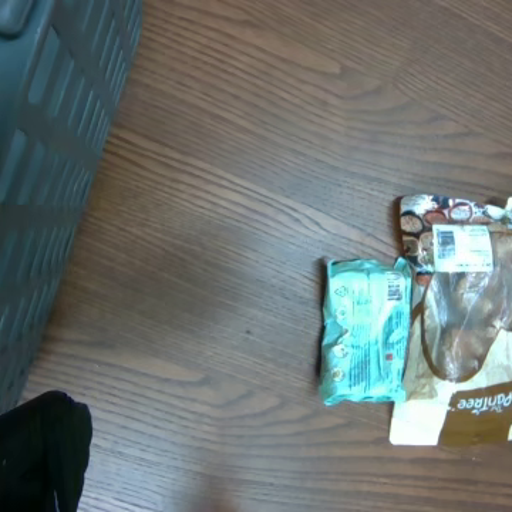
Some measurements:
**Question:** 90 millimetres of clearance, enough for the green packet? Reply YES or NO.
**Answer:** YES

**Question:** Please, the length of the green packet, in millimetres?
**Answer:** 115 millimetres

